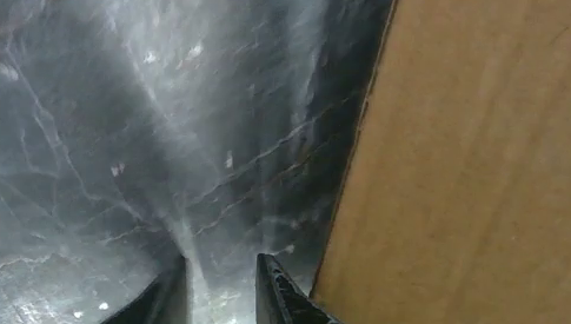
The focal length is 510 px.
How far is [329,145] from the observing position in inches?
6.02

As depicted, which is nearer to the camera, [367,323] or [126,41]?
[126,41]

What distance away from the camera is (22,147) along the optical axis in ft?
0.355

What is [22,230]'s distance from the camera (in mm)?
117

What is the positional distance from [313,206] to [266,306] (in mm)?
56

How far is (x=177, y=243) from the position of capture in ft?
0.467

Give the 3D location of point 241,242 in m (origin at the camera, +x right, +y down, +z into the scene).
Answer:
(-0.014, 0.025, 0.155)

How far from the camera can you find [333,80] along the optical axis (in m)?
0.142

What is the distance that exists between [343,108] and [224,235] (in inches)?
1.97

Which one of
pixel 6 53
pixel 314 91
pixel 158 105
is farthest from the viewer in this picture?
pixel 314 91

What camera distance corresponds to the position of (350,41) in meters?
0.139

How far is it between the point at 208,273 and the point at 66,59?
7.8 cm

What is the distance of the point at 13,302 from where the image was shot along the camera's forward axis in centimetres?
12.5

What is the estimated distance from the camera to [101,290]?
0.137 m

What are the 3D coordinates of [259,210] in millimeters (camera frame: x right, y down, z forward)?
(-8, 15, 152)

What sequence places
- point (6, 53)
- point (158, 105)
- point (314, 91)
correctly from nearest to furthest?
point (6, 53) → point (158, 105) → point (314, 91)

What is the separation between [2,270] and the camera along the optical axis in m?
0.119

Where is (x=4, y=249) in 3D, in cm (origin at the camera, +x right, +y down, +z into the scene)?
(-6.9, 2.1, 11.7)

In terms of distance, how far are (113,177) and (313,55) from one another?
0.060m

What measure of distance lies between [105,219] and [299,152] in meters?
0.058

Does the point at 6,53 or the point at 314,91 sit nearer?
the point at 6,53

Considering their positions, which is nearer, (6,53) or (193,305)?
(6,53)
